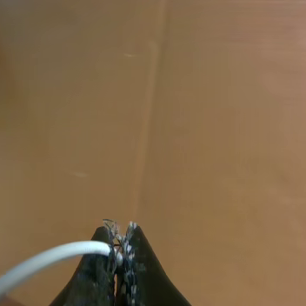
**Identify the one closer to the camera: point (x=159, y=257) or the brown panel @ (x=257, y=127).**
The brown panel @ (x=257, y=127)

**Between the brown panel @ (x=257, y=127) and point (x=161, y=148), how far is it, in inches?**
About 5.4 in

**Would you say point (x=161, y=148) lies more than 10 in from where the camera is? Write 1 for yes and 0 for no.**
1

